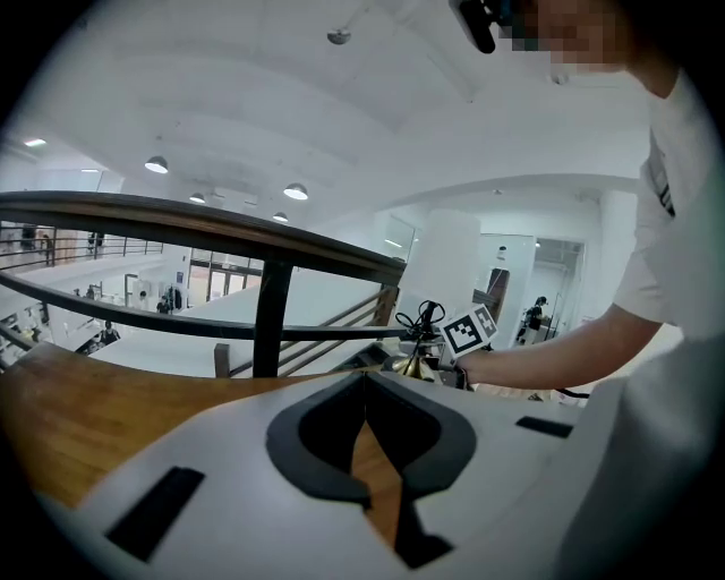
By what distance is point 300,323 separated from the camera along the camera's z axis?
1.88 metres

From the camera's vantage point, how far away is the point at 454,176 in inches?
61.39

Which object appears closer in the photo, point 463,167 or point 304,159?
point 463,167

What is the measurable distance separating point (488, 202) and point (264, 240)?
3805mm

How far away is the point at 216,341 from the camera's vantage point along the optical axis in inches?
55.00

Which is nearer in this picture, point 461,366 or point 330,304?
point 461,366

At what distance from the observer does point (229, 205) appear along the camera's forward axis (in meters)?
4.22

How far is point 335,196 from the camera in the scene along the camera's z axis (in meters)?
4.17

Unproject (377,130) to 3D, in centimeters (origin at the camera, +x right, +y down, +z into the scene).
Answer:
(25.4, -290.9, 244.7)

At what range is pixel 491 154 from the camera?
1.20 meters

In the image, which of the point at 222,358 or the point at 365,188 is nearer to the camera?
the point at 222,358

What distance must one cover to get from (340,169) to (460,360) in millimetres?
4757

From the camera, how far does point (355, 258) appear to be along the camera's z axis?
389 mm

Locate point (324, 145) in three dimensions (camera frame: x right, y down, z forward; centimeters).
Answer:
(-84.0, -310.6, 298.0)

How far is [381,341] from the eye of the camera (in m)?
2.48

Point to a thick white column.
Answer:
[448,273]

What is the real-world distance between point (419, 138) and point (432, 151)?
44.2 cm

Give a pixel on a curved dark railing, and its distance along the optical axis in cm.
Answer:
(228, 225), 24.1 cm

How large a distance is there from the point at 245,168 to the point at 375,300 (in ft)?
16.87
